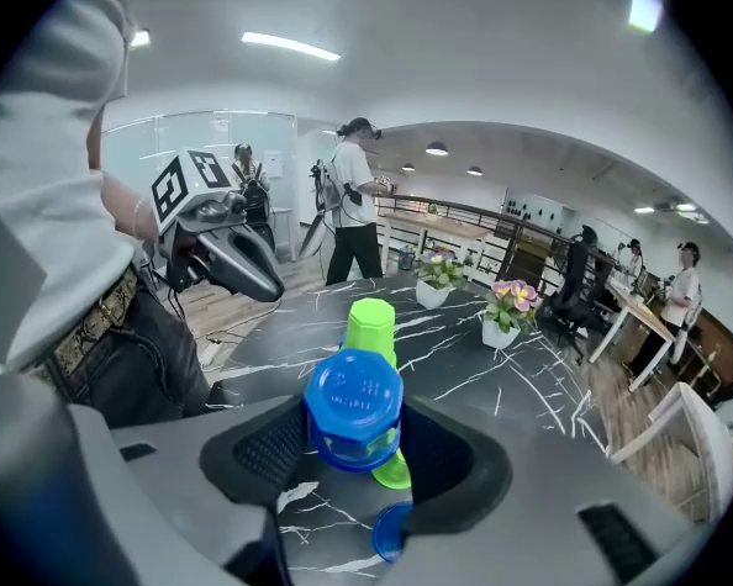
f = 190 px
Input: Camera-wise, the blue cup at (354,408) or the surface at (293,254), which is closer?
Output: It's the blue cup at (354,408).
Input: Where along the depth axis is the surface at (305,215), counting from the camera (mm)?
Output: Its depth is about 3900 millimetres.
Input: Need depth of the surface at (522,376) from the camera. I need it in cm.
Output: Maybe 29.9 centimetres.
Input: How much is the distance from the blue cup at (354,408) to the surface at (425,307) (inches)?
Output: 17.2 inches or so.
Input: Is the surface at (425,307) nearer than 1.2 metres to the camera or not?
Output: yes
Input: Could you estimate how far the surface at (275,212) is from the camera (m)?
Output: Roughly 2.144 metres.
